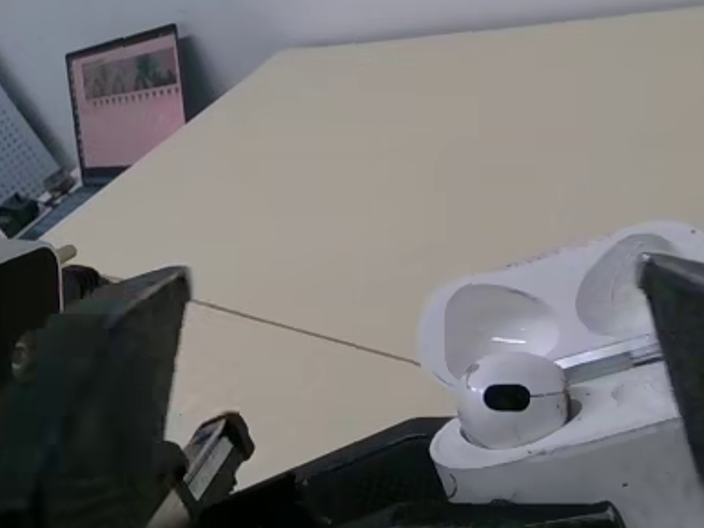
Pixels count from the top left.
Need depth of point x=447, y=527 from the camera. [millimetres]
102 millimetres

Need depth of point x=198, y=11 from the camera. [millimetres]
921 millimetres

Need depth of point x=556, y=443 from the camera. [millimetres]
100 millimetres

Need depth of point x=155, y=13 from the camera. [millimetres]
967 millimetres

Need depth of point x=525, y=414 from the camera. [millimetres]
102 millimetres

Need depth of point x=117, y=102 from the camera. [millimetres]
1062 millimetres

